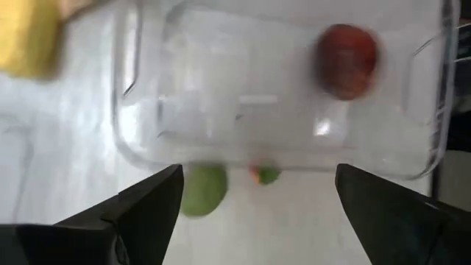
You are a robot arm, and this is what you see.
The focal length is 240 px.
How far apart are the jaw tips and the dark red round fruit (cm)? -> 19.5
